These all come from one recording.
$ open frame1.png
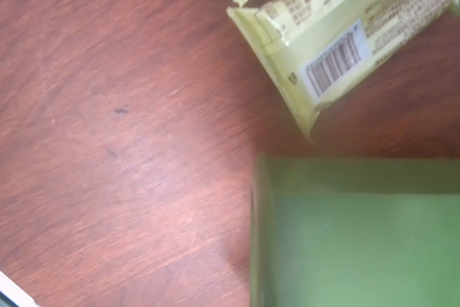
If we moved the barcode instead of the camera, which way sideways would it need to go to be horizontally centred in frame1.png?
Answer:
left
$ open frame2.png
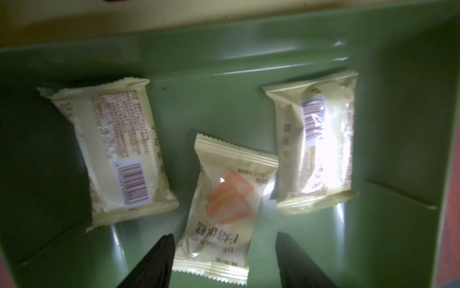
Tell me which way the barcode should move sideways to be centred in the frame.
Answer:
right
